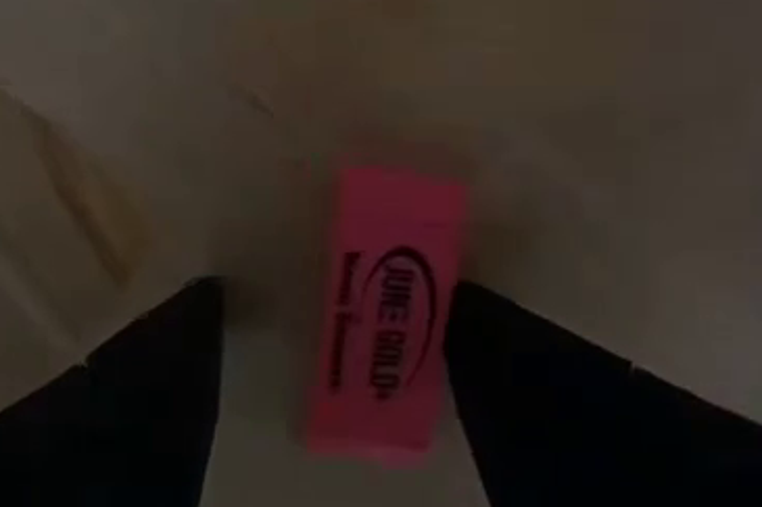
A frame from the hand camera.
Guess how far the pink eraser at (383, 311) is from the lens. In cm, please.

around 10.6 cm

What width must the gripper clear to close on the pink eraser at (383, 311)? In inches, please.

around 0.7 in

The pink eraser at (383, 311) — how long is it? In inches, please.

around 1.9 in

